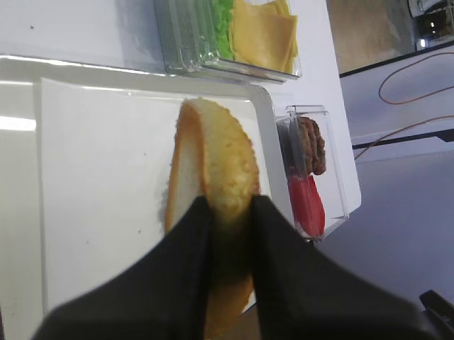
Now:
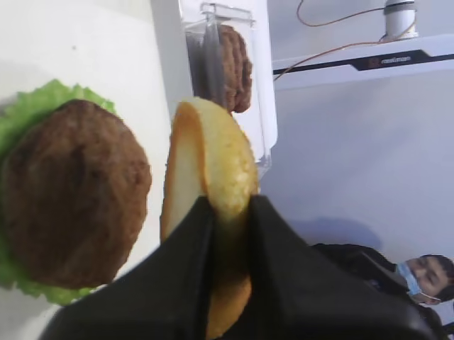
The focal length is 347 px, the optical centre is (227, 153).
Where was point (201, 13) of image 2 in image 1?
[286, 112]
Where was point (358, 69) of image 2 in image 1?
[445, 140]
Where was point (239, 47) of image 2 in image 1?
[313, 130]
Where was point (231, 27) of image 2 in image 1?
[308, 118]
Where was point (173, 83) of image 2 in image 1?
[269, 155]
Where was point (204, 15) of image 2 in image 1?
[288, 113]
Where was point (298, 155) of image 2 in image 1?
[398, 229]
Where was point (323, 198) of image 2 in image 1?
[433, 277]
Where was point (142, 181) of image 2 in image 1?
hidden
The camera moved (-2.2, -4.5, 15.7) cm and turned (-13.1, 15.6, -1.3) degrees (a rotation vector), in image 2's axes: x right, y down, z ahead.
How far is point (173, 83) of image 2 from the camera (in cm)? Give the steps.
In image 1: (269, 155)
Lens distortion: small
Corrected for the turn = (269, 155) rotated by (13.1, -15.6, 1.3) degrees = (174, 74)
Shift in y = 74 − 83 = -9 px, too small to triangulate
Depth by eye ≈ 31.3 cm
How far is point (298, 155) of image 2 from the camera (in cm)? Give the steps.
In image 1: (398, 229)
Lens distortion: small
Corrected for the turn = (398, 229) rotated by (13.1, -15.6, 1.3) degrees = (289, 147)
Shift in x = 289 − 298 = -9 px, too small to triangulate
Depth by eye ≈ 176.5 cm
